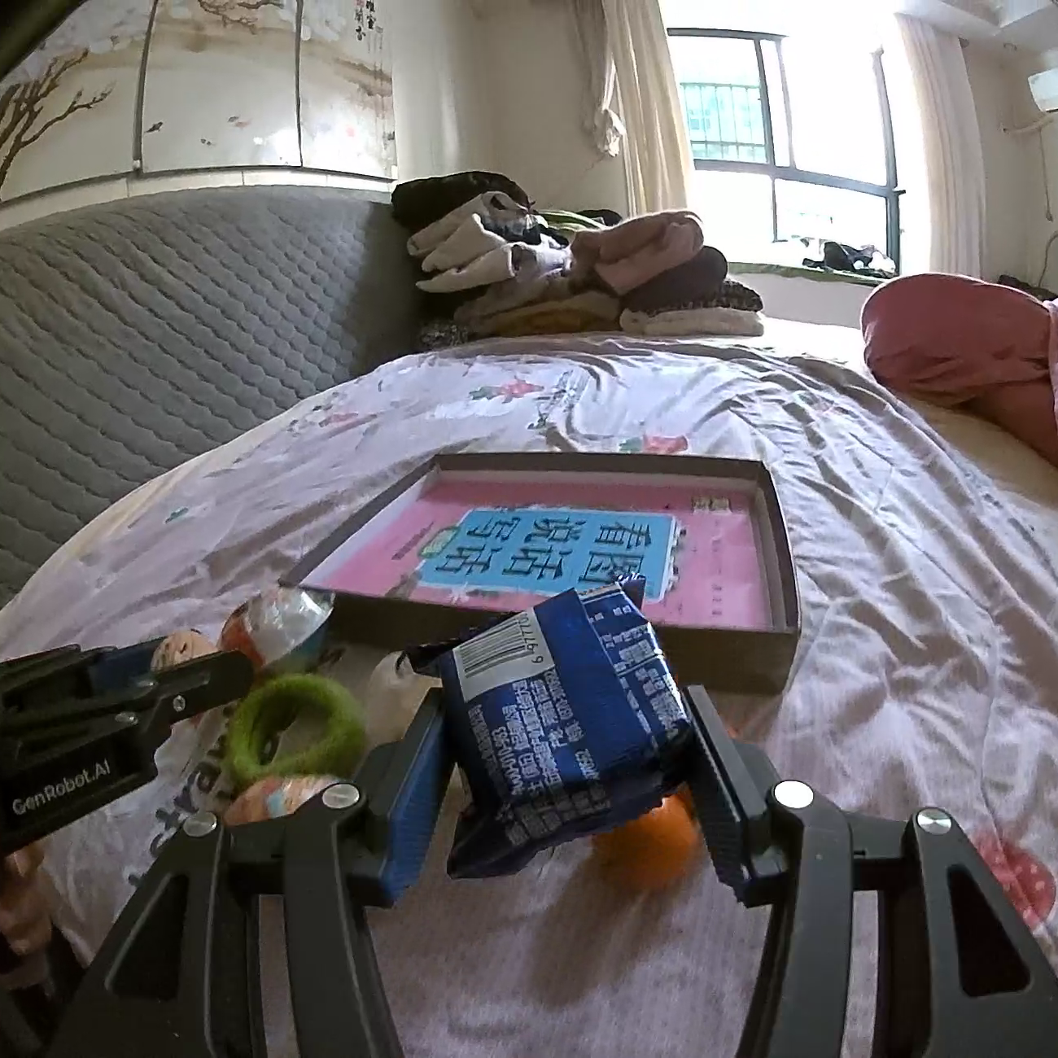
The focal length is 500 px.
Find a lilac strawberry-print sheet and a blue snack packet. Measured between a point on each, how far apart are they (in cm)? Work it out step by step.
Lilac strawberry-print sheet: at (973, 670), depth: about 19.9 cm
Blue snack packet: at (566, 718), depth: about 9.5 cm
Offset across the image: about 21.9 cm
Depth offset = 19.9 - 9.5 = 10.4 cm
Distance = sqrt(offset across the image^2 + depth offset^2) = sqrt(21.9^2 + 10.4^2) = 24.2 cm
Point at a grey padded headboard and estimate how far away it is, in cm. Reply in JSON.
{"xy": [273, 303], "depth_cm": 82.0}
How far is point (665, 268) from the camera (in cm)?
107.7
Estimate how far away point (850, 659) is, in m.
0.23
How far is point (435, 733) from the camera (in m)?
0.10
